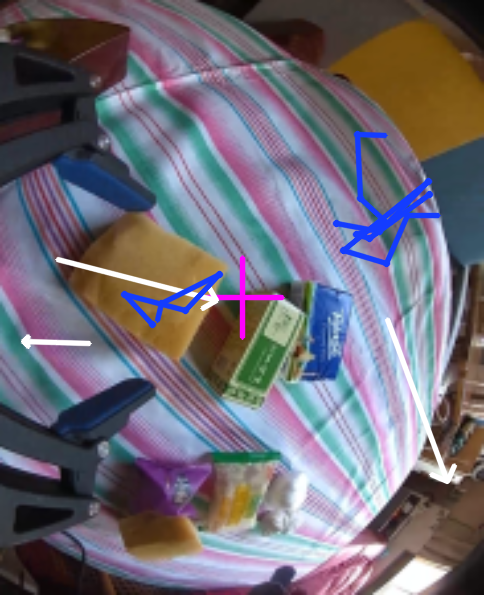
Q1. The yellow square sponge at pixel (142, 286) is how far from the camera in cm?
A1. 10.5 cm

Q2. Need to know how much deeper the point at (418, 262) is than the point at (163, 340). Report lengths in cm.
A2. 11.7 cm

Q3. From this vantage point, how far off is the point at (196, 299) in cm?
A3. 11.6 cm

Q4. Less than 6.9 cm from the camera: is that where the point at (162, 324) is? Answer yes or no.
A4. no

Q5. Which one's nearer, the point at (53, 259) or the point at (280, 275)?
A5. the point at (53, 259)

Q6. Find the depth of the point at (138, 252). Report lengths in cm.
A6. 10.6 cm

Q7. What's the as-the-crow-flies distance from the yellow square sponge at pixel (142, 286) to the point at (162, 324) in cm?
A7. 2.0 cm

